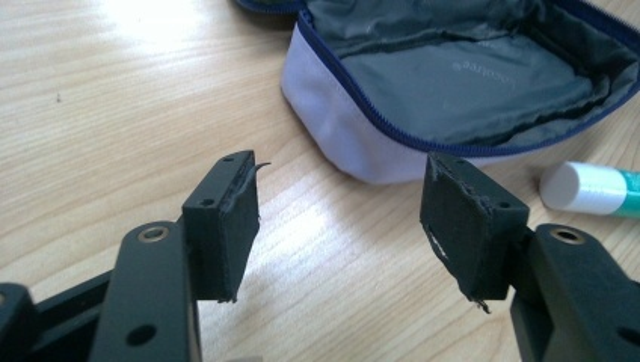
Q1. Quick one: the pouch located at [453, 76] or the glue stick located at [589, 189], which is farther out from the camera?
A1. The pouch is further away.

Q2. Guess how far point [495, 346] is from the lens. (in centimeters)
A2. Around 13.6 cm.

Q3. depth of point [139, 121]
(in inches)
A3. 6.7 in.

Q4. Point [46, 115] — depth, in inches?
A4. 6.4 in from the camera.

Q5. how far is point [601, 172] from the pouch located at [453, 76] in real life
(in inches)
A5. Looks like 4.0 in.

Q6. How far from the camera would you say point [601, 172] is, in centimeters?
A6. Estimated at 16.4 cm.

